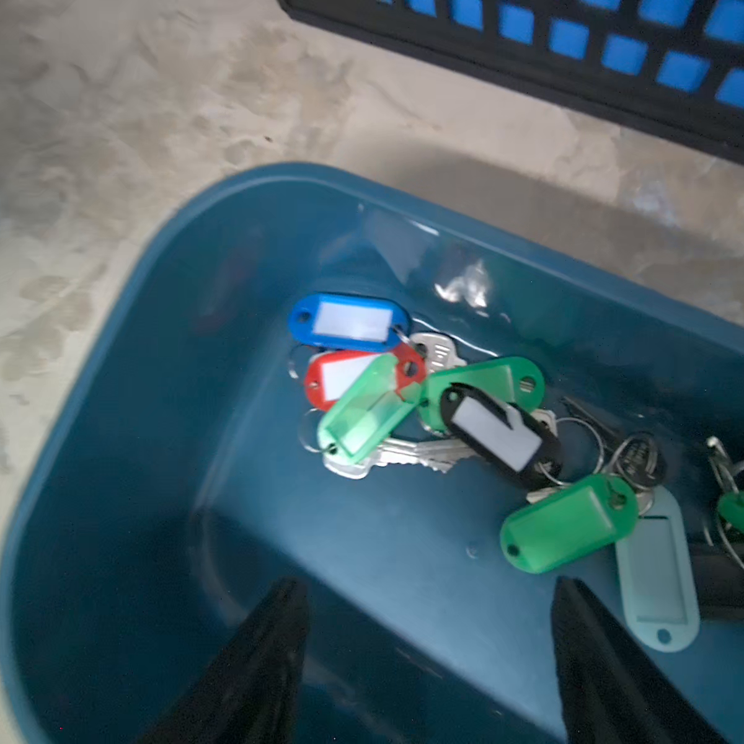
Taking x as the pixel column, increasing rightward, which object would argmax over x return: the green tag at pixel column 582, row 518 or the green key fob at pixel column 371, row 409?
A. the green key fob
B. the green tag
B

Which side of the image is free of the green tag at pixel column 582, row 518, right or left?
A. right
B. left
B

